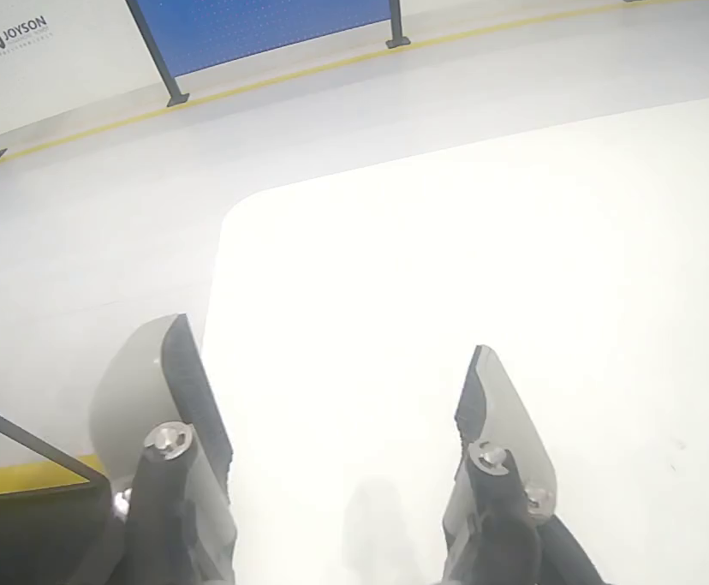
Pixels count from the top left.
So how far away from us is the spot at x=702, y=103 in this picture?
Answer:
0.449 metres
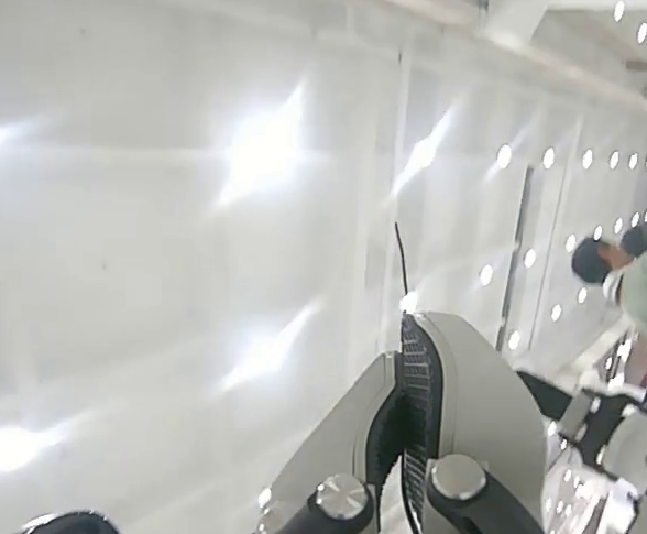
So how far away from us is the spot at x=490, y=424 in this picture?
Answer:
0.092 metres
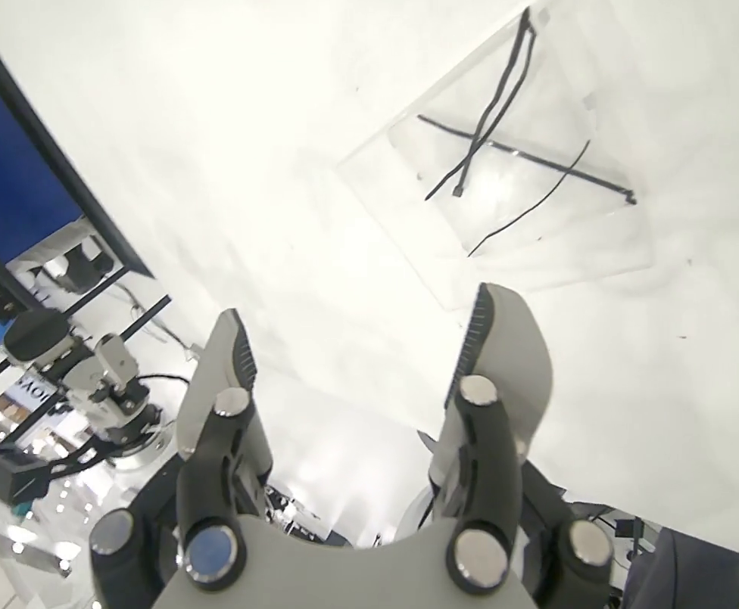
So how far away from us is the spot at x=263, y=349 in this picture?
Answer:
0.459 metres
